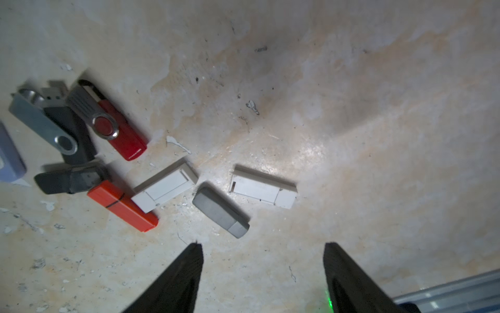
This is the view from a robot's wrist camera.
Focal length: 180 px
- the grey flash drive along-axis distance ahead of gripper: 5.3 cm
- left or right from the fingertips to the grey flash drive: left
